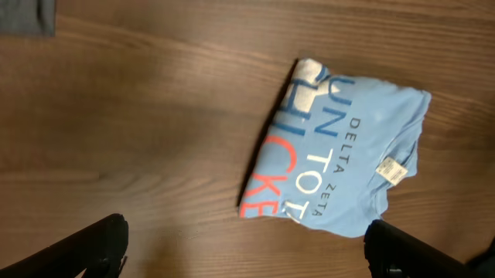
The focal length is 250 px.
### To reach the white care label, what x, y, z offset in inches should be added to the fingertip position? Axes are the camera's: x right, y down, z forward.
(7.6, 0.3, 9.5)

